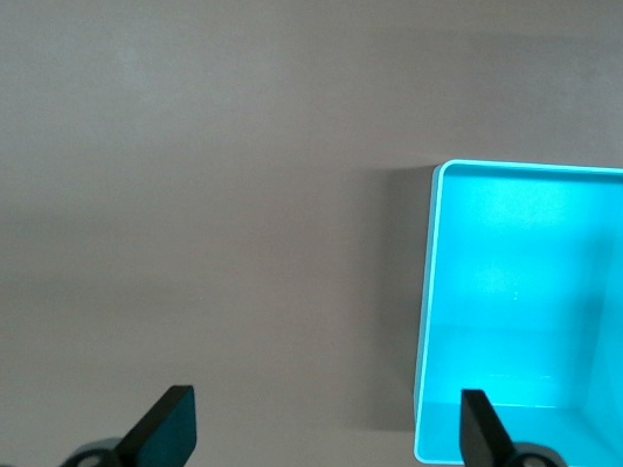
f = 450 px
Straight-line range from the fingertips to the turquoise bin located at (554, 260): 41.5 centimetres.
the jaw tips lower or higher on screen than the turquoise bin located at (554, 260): Lower.
